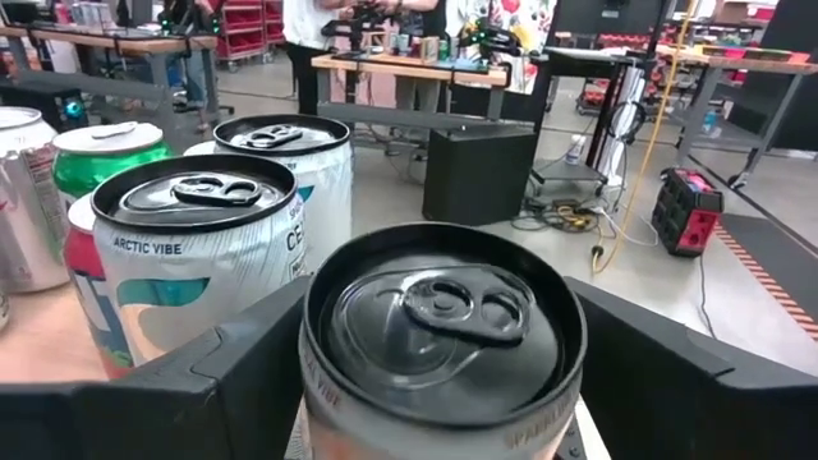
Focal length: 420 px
hand-cam up/down offset from the tool axis to the white canned beverage at pixel <200, 224> = 2.0 cm up
the white can at pixel <302, 141> fingertip range = 9.4 cm
the silver can at pixel <32, 221> horizontal side vs hand = left
